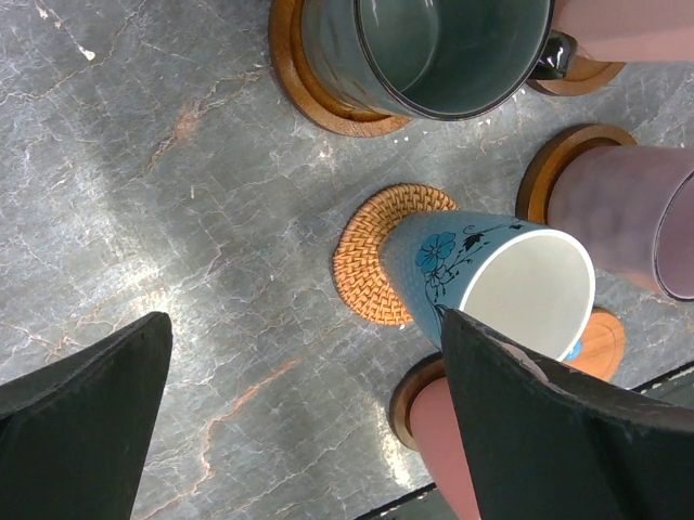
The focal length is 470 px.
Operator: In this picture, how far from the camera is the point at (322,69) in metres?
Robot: 0.232 metres
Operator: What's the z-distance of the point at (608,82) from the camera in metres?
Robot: 0.346 metres
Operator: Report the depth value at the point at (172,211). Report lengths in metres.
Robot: 0.260 metres
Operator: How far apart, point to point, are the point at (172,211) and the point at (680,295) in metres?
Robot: 0.303 metres
